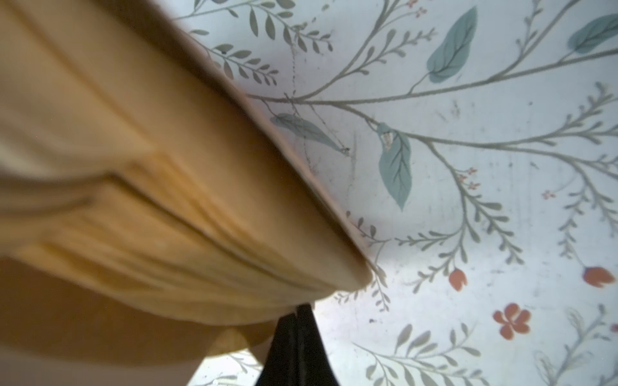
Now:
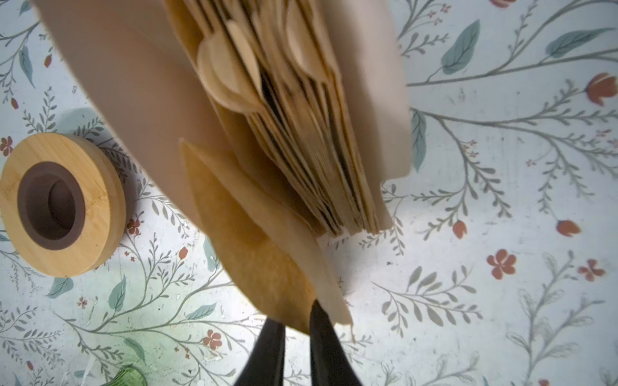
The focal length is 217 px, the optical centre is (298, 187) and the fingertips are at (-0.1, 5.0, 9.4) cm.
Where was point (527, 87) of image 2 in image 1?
[543, 95]
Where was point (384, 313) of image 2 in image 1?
[369, 378]
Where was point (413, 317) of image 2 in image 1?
[403, 382]
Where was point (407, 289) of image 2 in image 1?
[395, 351]
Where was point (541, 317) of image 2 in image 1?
[563, 384]
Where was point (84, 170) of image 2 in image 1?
out of view
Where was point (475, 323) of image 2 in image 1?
out of view
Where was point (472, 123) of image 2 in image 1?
[469, 146]
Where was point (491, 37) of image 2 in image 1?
[493, 29]
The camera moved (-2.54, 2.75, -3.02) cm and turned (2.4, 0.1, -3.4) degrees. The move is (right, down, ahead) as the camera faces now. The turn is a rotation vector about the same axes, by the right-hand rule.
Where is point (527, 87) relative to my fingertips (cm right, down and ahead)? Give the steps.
Match in image 1: (543, 95)
Lens distortion: small
With the camera's turn undone = (543, 95) rotated by (-2.4, -0.1, 3.4) degrees = (543, 120)
Shift in y = 120 - 87 = 33 px
Pixels from centre = 120 - 187 = -67 px
Depth = (focal length * move down - pixels from centre * move ahead) / shift = (217 * 2.75 - (-67) * (-3.02)) / 33 = (596.75 - 202.34) / 33 = 394.41 / 33 = 12.0 cm
Right of the camera ≈ 12.8 cm
Down from the camera ≈ -5.2 cm
Offset = (right, down, depth) - fingertips = (12.8, -5.2, 12.0) - (-0.1, 5.0, 9.4) = (12.9, -10.2, 2.6) cm
Would closing now pinch that exact spot? no
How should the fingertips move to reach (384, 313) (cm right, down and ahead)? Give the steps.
Match in image 1: (369, 378)
Lens distortion: small
With the camera's turn undone = (369, 378) rotated by (-2.4, -0.1, 3.4) degrees = (359, 399)
Shift in y = 399 - 313 = 86 px
Pixels from centre = 399 - 187 = 212 px
Depth = (focal length * move down - pixels from centre * move ahead) / shift = (217 * 2.75 - 212 * (-3.02)) / 86 = (596.75 - (-640.24)) / 86 = 1236.99 / 86 = 14.4 cm
Right of the camera ≈ 5.8 cm
Down from the camera ≈ 7.8 cm
Offset = (right, down, depth) - fingertips = (5.8, 7.8, 14.4) - (-0.1, 5.0, 9.4) = (5.9, 2.8, 5.0) cm
Would closing now pinch that exact spot? no
